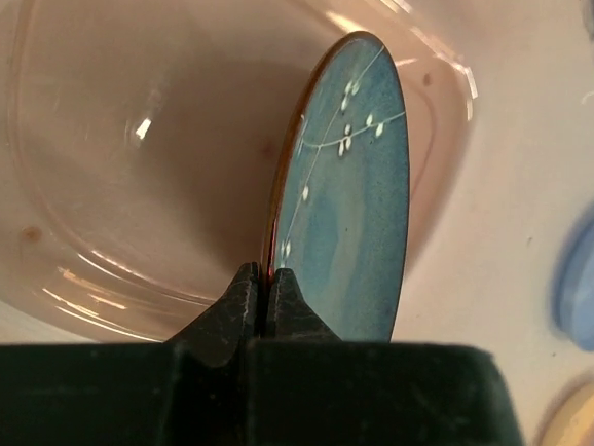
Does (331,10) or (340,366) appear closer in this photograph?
(340,366)

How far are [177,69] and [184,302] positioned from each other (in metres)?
0.137

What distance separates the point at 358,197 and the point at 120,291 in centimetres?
14.5

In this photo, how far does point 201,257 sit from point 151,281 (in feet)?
0.108

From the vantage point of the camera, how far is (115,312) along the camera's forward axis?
23.0 centimetres

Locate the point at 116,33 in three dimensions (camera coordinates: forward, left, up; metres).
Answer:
(0.197, 0.089, 0.094)

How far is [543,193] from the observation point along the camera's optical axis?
0.428m

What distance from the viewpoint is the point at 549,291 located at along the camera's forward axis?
1.599 feet

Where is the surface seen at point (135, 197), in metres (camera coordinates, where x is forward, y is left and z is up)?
(0.220, 0.090, 0.014)

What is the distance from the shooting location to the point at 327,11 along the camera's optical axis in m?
0.251

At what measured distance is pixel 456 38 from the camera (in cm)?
31.2

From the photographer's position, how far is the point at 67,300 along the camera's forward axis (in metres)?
0.215

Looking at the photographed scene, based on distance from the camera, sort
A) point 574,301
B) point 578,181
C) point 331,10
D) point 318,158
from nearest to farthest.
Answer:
point 318,158 → point 331,10 → point 578,181 → point 574,301

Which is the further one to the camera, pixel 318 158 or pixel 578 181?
pixel 578 181

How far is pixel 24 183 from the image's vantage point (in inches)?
7.56

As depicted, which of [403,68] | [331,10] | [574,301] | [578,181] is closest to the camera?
[331,10]

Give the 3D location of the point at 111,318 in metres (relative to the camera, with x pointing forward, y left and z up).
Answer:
(0.230, 0.108, -0.055)

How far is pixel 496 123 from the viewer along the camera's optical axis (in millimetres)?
362

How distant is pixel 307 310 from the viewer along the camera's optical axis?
99mm

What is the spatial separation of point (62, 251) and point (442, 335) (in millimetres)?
343

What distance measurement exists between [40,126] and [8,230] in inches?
2.11

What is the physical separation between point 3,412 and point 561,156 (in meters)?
0.507

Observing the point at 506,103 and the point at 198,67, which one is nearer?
the point at 198,67
